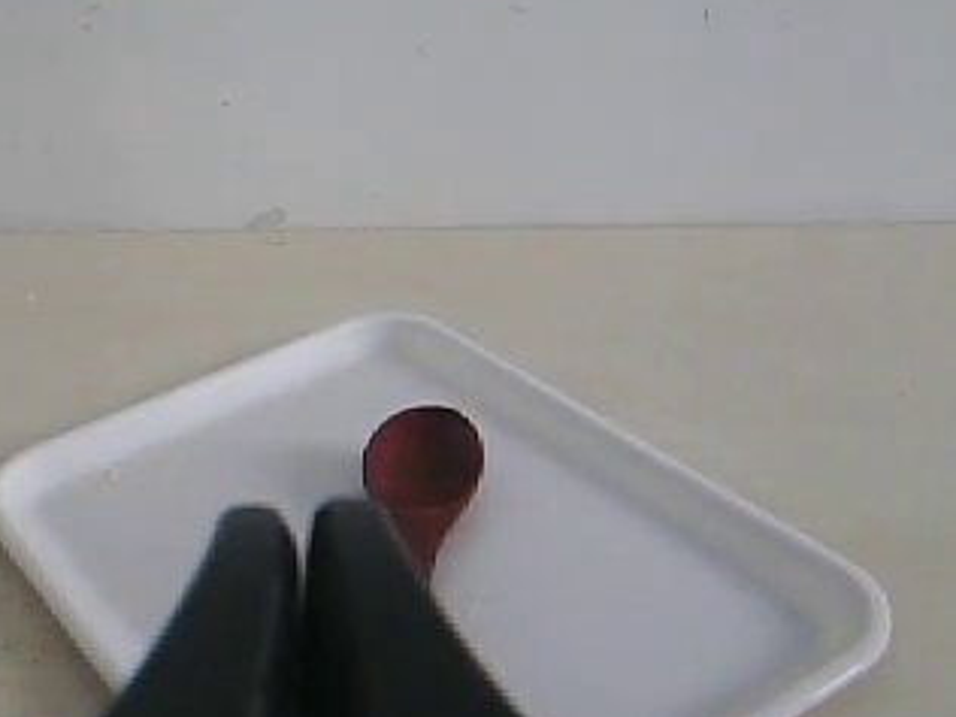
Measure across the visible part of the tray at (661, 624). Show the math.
True span: about 29.2 cm
Edge pixels: (41, 445), (879, 657)
Span in pixels = sqrt((879 - 41)^2 + (657 - 445)^2) = 864 px
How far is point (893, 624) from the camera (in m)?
0.43
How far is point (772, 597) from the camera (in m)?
0.45
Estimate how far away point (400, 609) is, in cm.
9.7
